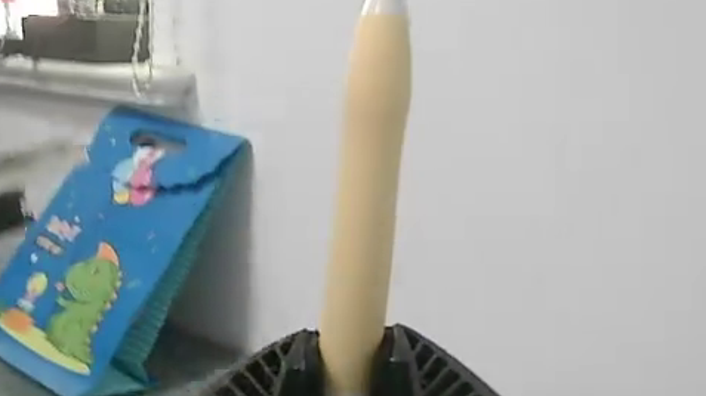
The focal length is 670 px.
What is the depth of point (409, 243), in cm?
54.3
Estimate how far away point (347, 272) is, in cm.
11.7
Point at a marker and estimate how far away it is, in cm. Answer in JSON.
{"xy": [378, 71], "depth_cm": 10.9}
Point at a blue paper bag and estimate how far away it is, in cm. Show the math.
Location: (86, 290)
Edge pixels: (49, 388), (159, 117)
Size in the image = √((159 - 49)² + (388 - 117)²) = 292 px
Actual size ≈ 26.9 cm
Depth = focal length · actual size / size in the image = 670 · 26.9 / 292 = 61.7 cm
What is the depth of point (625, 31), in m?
0.43
